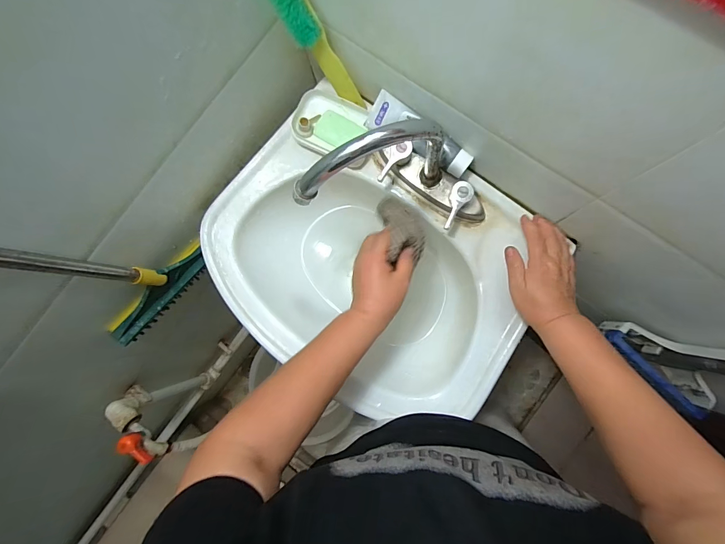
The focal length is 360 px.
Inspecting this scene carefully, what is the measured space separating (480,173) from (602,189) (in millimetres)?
165

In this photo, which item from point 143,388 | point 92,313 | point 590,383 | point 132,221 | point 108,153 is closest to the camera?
point 590,383

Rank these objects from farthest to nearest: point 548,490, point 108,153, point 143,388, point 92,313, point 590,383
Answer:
point 143,388, point 92,313, point 108,153, point 590,383, point 548,490

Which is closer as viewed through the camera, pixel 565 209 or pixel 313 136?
pixel 565 209

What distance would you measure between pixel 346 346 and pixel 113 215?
12.84 inches

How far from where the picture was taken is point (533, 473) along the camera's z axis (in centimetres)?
26.8

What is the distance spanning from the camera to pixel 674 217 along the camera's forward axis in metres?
0.34

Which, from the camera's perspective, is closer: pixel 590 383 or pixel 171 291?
pixel 590 383

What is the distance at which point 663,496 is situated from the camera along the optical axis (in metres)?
0.29

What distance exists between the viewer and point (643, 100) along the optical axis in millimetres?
257

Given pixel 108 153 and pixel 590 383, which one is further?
pixel 108 153

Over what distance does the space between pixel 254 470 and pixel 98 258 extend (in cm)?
33.9

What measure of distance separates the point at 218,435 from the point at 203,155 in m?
0.36

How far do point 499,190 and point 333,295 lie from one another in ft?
1.06

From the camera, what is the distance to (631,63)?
24.0 centimetres

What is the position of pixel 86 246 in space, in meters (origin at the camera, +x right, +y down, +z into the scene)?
(-0.327, -0.030, 0.424)

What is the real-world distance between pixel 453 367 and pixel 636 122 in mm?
365

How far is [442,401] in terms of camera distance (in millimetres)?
504

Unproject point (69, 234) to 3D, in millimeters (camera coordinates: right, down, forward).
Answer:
(-325, -41, 397)

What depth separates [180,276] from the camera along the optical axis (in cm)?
55.9

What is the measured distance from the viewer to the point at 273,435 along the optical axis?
31.3 centimetres

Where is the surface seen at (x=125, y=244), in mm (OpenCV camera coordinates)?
(-314, -37, 473)

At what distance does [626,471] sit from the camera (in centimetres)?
32.1
